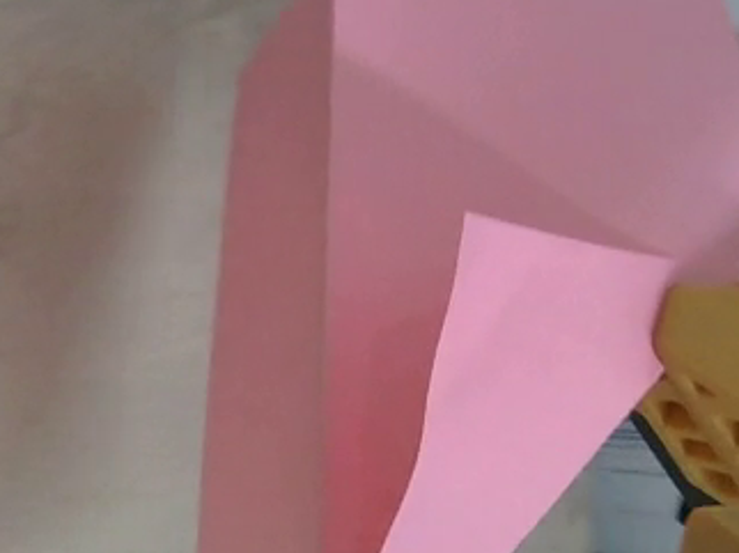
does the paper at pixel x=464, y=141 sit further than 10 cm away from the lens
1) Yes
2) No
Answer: 1)
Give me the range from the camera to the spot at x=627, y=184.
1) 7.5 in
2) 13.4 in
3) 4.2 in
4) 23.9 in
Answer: 1)
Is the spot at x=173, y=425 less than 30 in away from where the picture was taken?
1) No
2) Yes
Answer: 2)
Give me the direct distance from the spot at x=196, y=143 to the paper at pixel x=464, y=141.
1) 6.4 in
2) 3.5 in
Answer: 1)
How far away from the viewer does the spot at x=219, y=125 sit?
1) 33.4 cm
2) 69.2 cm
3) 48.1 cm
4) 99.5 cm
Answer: 1)
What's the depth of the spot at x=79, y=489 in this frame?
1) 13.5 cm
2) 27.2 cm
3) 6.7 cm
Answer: 2)
